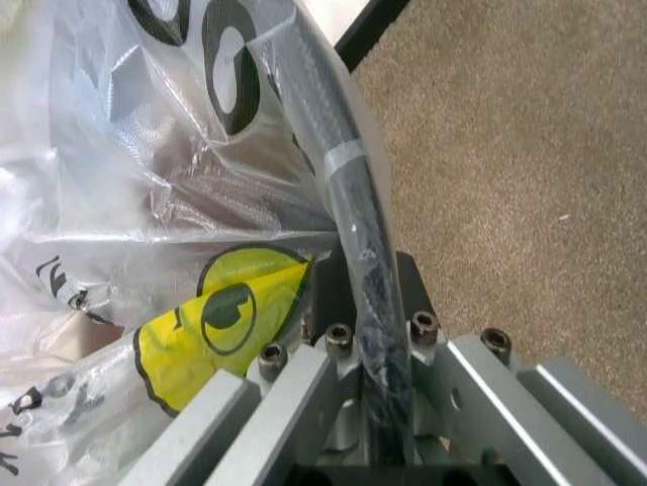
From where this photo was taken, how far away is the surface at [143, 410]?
4.7 inches
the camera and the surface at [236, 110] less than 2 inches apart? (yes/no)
no
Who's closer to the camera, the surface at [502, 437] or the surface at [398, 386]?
the surface at [502, 437]
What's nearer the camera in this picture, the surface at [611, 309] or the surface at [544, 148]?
the surface at [611, 309]
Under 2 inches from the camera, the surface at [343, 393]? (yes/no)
no
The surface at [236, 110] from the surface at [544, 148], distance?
13.8 inches
